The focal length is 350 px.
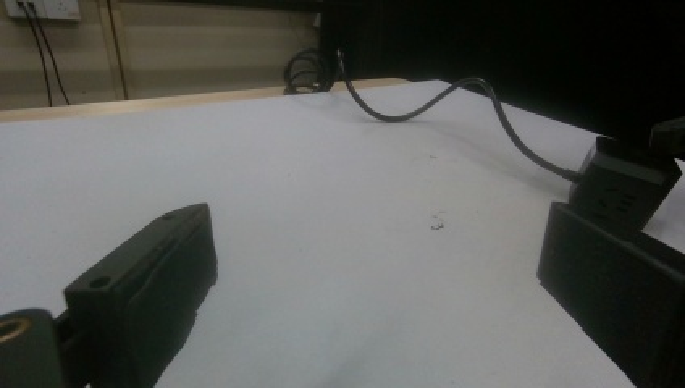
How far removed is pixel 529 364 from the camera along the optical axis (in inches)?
7.04

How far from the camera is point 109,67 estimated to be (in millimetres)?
1277

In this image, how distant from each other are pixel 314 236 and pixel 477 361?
123 millimetres

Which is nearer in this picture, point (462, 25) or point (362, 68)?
point (462, 25)

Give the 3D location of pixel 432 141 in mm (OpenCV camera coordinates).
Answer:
(107, -63, 419)

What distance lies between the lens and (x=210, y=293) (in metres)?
0.19

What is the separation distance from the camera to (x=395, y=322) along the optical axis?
190mm

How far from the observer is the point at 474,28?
86.0 centimetres

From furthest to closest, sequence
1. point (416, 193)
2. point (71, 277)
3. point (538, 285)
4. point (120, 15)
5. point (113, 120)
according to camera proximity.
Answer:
point (120, 15)
point (113, 120)
point (416, 193)
point (538, 285)
point (71, 277)

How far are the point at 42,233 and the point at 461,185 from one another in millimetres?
323

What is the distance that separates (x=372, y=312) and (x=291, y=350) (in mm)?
49

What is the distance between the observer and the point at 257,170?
0.31 m

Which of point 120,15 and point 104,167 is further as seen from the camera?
point 120,15

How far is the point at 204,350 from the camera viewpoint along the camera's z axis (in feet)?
0.54

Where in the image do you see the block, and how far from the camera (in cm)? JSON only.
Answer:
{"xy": [619, 189], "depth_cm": 28.9}

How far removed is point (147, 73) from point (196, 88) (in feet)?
0.64

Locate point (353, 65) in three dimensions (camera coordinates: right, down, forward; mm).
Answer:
(38, -478, 1300)

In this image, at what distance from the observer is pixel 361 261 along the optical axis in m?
0.23
